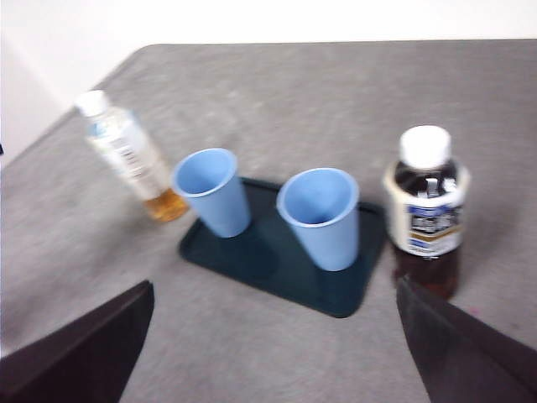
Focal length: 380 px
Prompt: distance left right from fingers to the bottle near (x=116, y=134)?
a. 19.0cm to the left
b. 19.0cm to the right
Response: a.

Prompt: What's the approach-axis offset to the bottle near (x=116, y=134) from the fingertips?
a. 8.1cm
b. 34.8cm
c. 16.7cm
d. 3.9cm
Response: b.

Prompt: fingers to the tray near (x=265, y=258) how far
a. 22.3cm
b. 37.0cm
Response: b.

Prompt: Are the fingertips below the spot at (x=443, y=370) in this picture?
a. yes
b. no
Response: b.

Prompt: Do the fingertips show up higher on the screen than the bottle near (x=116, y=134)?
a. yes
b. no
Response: b.

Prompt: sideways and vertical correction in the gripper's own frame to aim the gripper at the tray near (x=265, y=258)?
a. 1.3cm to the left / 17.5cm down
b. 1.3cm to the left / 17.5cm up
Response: a.

